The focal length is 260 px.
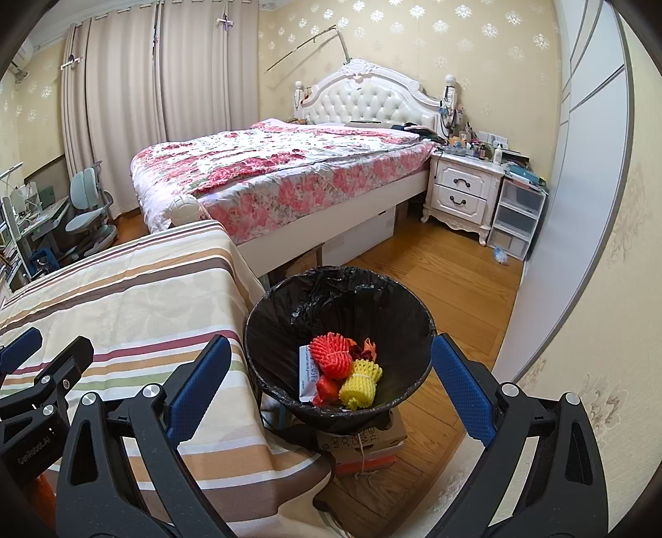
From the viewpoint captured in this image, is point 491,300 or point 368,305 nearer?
point 368,305

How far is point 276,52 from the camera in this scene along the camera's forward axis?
2.306 m

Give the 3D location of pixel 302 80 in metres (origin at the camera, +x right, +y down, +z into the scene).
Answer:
(-0.346, -2.200, 2.404)

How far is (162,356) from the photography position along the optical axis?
206mm

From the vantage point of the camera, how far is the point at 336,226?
1.153m

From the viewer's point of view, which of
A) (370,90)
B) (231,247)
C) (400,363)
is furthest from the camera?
(370,90)

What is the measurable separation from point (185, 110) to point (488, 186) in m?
2.967

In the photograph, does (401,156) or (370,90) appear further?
(370,90)

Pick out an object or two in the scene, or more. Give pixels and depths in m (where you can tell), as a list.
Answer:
- white nightstand (459,195): 1.506 m
- black liner (344,298): 0.430 m
- red foam net (329,359)
- yellow foam net (358,383)
- floral quilt (281,174): 0.826 m
- white paper slip (305,373): 0.367 m

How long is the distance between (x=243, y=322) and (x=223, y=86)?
3128mm

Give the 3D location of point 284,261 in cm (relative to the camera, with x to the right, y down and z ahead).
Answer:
(-18.7, -2.4, 100.1)

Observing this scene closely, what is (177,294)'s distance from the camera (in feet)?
0.935

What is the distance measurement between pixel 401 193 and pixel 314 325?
127.9 cm

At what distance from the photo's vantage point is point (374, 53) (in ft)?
5.671

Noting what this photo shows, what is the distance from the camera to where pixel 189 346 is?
0.730ft

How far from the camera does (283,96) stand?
2.694 m

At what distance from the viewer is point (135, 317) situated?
24.4 centimetres

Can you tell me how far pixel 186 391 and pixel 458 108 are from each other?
7.170 ft
